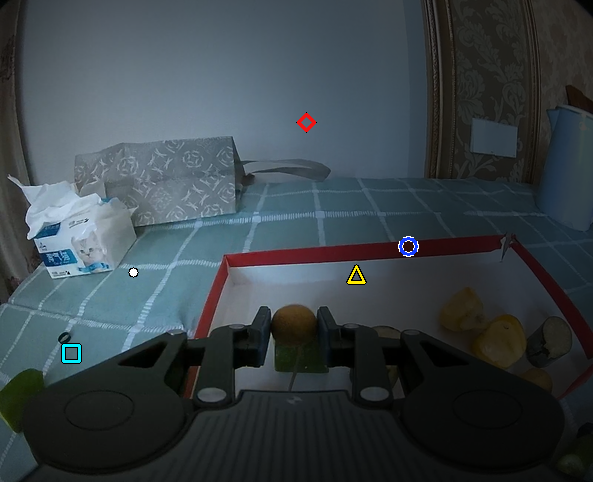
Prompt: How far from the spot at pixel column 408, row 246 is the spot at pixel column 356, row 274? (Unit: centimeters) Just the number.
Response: 6.1

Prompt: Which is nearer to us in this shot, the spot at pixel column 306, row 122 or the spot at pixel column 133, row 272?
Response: spot at pixel column 133, row 272

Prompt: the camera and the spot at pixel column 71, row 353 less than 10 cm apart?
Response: no

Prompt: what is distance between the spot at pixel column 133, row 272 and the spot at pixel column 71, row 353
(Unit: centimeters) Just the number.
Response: 13.8

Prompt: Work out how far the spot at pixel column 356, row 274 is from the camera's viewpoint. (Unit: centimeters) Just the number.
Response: 26.7

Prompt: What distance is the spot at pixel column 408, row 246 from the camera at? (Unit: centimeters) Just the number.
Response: 26.3

